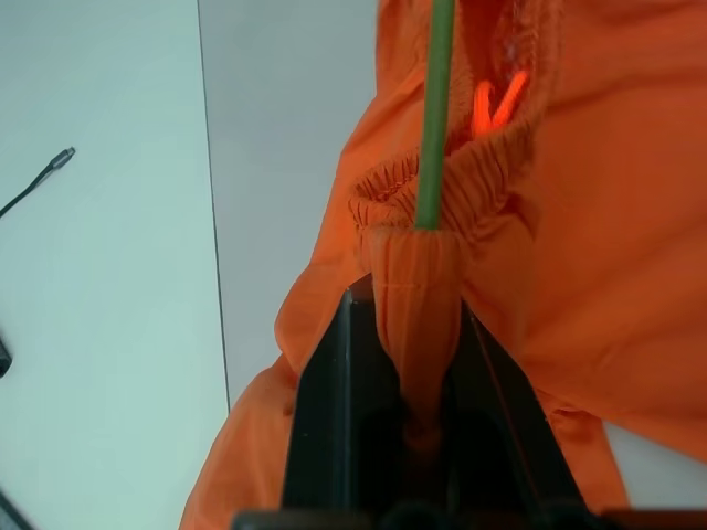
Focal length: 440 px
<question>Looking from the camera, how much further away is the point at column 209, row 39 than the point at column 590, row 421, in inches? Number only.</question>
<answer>7.7</answer>
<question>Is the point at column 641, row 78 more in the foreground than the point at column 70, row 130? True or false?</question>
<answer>true</answer>
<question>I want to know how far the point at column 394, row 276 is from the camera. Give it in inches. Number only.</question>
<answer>2.4</answer>
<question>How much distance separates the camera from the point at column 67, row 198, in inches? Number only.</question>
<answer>15.6</answer>
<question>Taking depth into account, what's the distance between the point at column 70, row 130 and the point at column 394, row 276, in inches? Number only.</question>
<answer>18.7</answer>
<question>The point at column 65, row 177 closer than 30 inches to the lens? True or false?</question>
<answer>true</answer>
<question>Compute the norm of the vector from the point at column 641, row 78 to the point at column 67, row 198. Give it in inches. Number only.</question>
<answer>17.3</answer>
